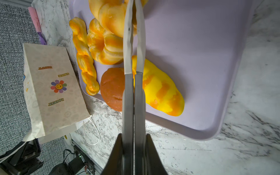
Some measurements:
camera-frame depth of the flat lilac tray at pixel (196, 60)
Estimated at 14.3 centimetres.
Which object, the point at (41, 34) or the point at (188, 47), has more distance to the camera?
Probably the point at (41, 34).
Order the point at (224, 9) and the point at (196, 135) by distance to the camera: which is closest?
The point at (224, 9), it seems.
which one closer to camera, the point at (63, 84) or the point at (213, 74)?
Closer: the point at (213, 74)
